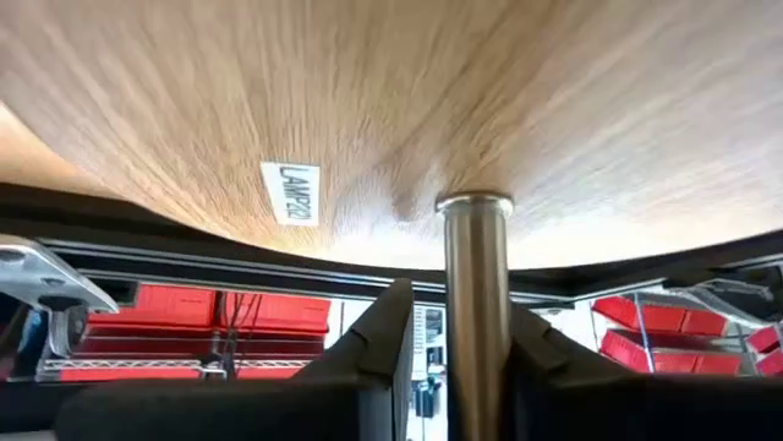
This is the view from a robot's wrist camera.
- For alignment with the round wooden disc near (591, 105), is a left correction of the hand required? Reply YES or NO.
- NO
- How should the TCP move vertically in its camera image, up or down, to point straight at the round wooden disc near (591, 105)?
- Up
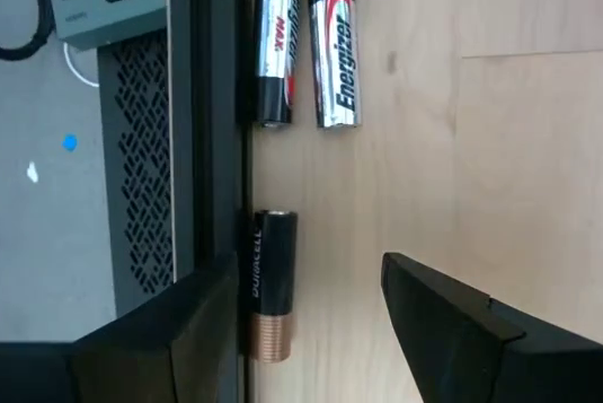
- For alignment with the copper-ended battery near (275, 222), is a left correction of the hand required? Reply YES or NO.
- YES
- How should the TCP move vertically in its camera image, up or down, to point straight at the silvery battery near (333, 17)?
- Up
